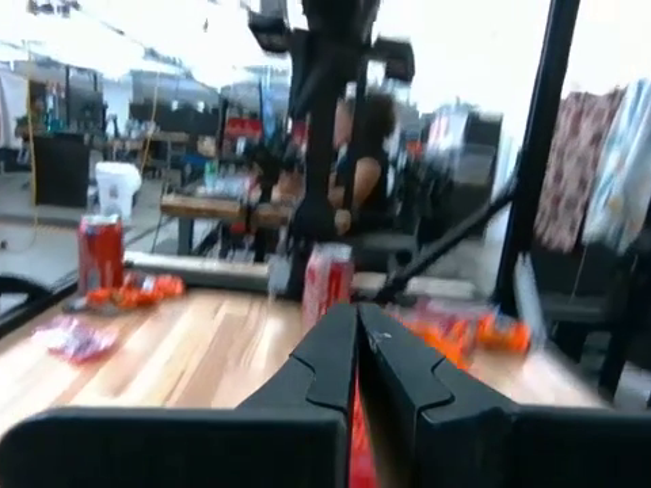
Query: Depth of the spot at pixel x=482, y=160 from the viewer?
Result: ~392.4cm
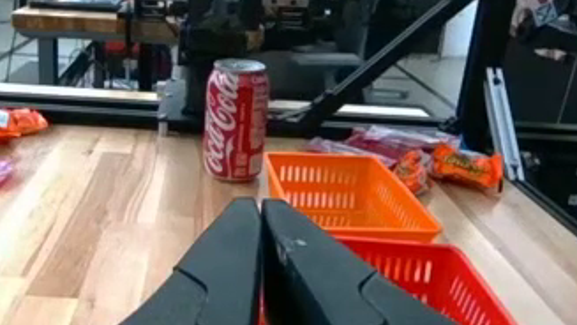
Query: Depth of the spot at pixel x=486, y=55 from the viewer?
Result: ~77.5cm
